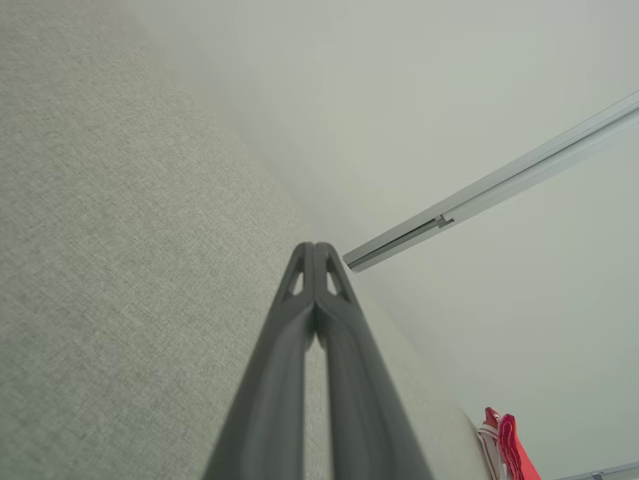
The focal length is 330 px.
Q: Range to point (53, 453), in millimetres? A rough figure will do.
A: Depth: 132 millimetres.
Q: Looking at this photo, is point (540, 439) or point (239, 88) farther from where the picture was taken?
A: Probably point (540, 439).
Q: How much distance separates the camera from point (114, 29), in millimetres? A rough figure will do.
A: Looks like 316 millimetres.
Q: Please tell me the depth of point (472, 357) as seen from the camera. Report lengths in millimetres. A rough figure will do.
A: Approximately 910 millimetres.
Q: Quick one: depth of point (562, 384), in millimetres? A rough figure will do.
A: Somewhere near 899 millimetres.
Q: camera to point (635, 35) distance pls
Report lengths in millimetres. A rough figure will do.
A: 514 millimetres.
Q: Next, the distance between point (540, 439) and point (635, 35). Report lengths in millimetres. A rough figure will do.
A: 1120 millimetres
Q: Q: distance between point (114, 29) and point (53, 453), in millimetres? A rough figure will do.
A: They're about 367 millimetres apart.
